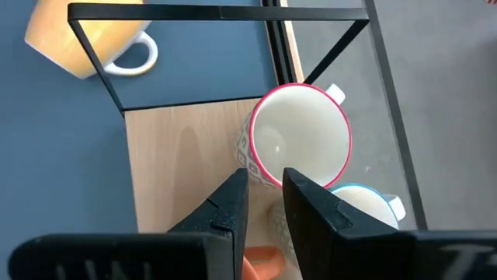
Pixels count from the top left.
Operator: A point further along the ray from the yellow-orange mug at 112,35 past the orange mug at 266,257 lies on which side of the orange mug at 266,257, right or left?
Options: right | left
Robot: right
Operator: Which way would a fan aimed from the orange mug at 266,257 at the yellow-orange mug at 112,35 push the air, right or left as seen by the camera?
Options: left | right
Robot: left
